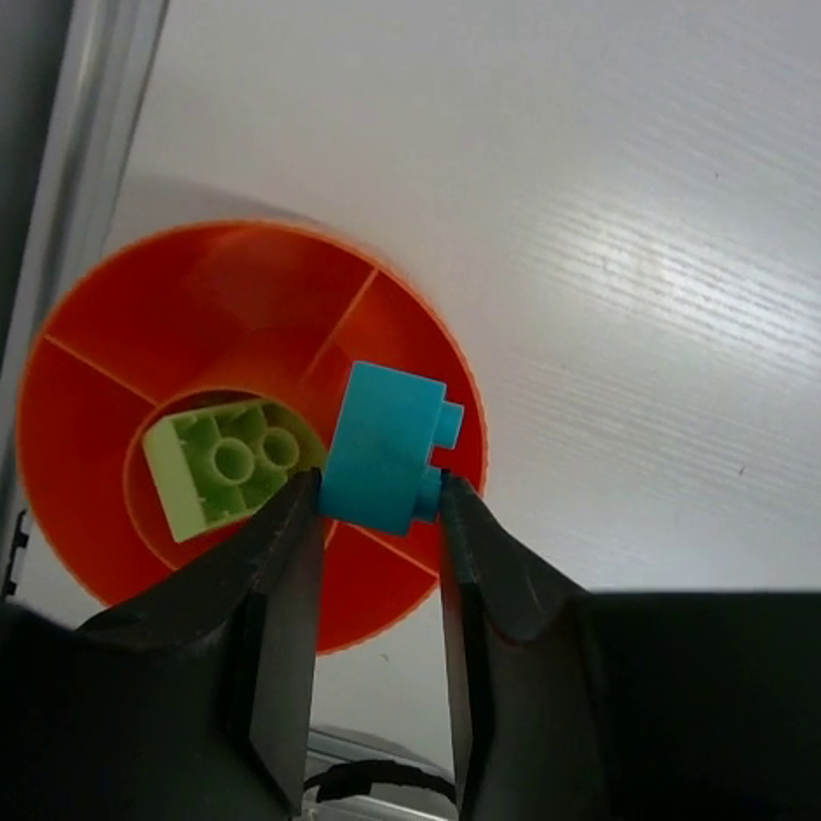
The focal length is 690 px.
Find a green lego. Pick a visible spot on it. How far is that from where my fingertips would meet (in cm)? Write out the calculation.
Where the fingertips would meet: at (381, 488), depth: about 14.9 cm
Green lego: at (218, 459), depth: about 18.8 cm
Forward = object depth - fingertip depth = 18.8 - 14.9 = 3.9 cm
Right of the fingertips: about -4.7 cm
Down from the fingertips: about -0.3 cm
Straight-line distance = sqrt(forward^2 + right^2 + down^2) = sqrt(3.9^2 + (-4.7)^2 + (-0.3)^2) = 6.1 cm
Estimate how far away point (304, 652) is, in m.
0.110
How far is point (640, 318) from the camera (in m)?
0.295
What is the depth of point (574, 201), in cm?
28.2
